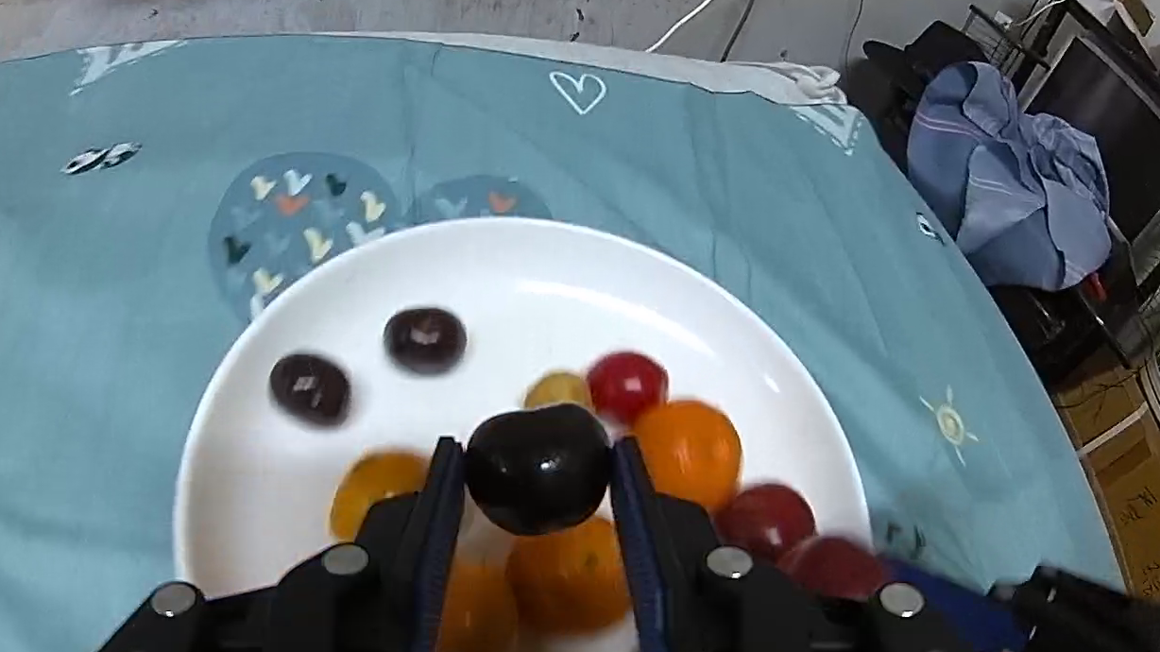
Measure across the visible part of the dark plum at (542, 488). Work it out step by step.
Actual size ≈ 2.6 cm
Edge pixels: (530, 409), (549, 533)
Size in pixels = sqrt((549 - 530)^2 + (533 - 409)^2) = 125 px
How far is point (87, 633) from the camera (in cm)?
13.3
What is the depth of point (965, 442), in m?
0.261
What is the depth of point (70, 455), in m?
0.169
